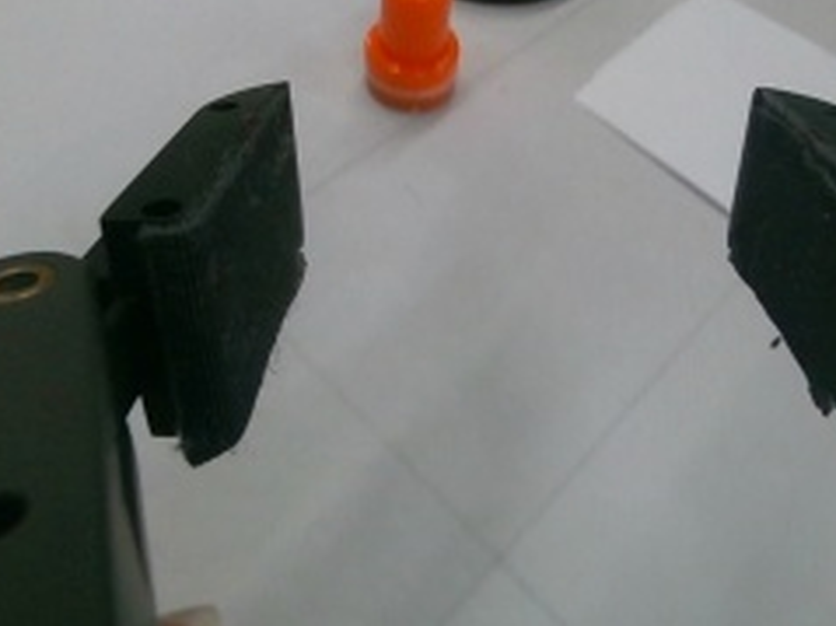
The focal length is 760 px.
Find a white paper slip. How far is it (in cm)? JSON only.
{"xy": [711, 71], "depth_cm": 23.1}
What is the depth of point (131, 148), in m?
0.19
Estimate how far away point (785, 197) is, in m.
0.10
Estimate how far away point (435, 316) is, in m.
0.17
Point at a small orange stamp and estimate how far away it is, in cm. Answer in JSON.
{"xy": [411, 36], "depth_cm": 19.2}
